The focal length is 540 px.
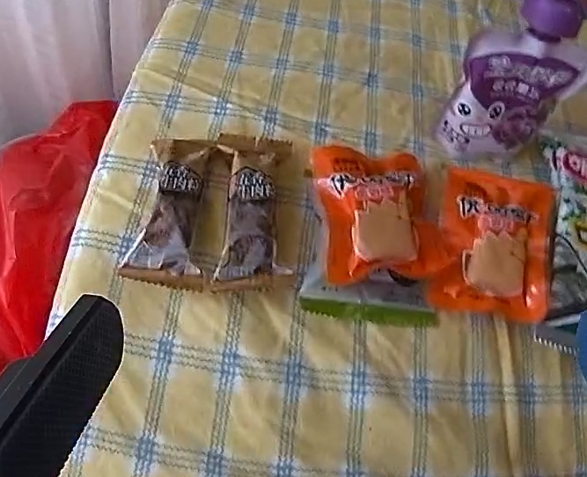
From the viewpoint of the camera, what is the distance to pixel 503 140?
0.297m

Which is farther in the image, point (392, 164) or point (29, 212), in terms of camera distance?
point (29, 212)

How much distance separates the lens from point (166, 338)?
245 mm

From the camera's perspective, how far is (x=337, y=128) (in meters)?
0.309

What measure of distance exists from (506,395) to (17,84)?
445 millimetres

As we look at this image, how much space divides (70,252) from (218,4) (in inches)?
7.78

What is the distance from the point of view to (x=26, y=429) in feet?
0.241

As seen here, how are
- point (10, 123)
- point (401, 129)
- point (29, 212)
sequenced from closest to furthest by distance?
point (401, 129) → point (29, 212) → point (10, 123)

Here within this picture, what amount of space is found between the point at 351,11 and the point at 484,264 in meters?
0.212

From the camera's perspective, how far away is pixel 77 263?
10.05 inches

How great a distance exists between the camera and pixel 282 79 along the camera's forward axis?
322 mm

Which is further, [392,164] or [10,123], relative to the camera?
[10,123]

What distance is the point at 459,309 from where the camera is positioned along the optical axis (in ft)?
0.820

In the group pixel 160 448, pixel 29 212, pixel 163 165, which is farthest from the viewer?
pixel 29 212

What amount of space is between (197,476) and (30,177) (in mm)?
263

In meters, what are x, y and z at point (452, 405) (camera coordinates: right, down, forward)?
(0.073, 0.081, 0.242)

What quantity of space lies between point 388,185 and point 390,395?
10.3cm

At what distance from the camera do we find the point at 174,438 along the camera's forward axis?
223 millimetres

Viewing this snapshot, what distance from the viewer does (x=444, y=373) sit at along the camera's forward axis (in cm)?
24.9

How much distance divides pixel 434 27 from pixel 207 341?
0.270 meters

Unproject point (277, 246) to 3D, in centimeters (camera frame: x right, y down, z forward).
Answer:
(-0.8, 0.4, 27.1)

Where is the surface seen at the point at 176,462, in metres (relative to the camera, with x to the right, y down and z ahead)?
(-0.051, 0.098, 0.217)
